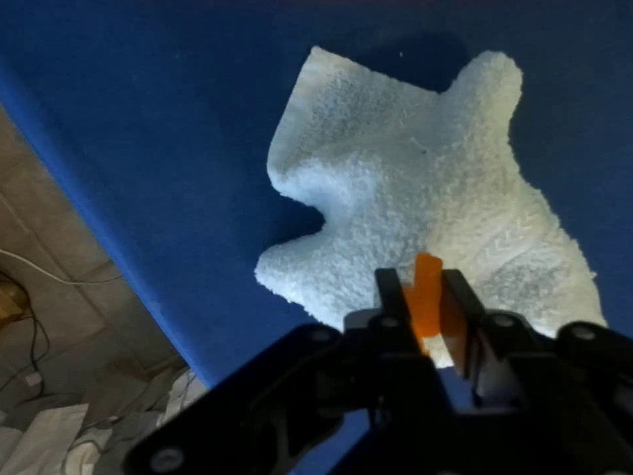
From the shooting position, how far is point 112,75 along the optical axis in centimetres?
26.3

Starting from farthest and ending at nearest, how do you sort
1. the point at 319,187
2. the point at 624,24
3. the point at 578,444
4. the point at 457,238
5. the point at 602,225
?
the point at 602,225, the point at 624,24, the point at 319,187, the point at 457,238, the point at 578,444

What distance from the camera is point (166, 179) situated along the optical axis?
0.929ft

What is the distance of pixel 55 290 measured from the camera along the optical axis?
127.4 centimetres

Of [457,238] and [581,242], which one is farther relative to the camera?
[581,242]

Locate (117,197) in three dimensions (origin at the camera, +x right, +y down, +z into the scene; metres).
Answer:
(-0.116, -0.023, 0.287)

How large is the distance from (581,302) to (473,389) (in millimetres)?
77

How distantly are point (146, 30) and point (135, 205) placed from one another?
96mm

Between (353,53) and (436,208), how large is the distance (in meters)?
0.12

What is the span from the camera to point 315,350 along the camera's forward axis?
0.371 feet

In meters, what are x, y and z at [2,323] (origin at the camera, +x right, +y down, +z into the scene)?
(-0.782, 0.214, 1.235)

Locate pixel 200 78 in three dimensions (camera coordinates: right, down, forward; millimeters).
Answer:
(-63, -86, 265)

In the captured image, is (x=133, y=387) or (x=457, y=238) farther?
(x=133, y=387)

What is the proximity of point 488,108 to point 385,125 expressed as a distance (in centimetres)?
7.7

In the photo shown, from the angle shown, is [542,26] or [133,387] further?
[133,387]

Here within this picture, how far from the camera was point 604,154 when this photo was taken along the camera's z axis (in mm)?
283

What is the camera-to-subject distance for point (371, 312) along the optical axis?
143 millimetres

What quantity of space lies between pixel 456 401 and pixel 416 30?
0.25 m

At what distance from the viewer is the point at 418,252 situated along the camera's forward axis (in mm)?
184

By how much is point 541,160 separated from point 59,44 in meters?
0.28

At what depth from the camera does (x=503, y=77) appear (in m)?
0.21

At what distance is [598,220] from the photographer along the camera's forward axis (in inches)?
11.73

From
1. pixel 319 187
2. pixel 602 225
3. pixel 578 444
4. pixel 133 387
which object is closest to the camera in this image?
pixel 578 444
